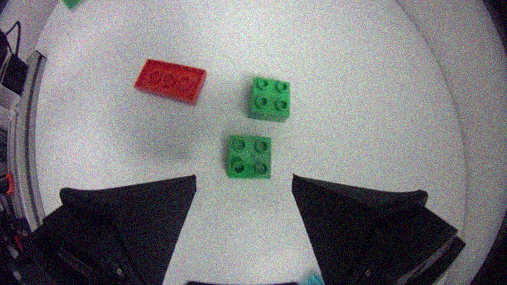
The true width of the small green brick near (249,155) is three centimetres.
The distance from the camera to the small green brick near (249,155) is thirteen centimetres.
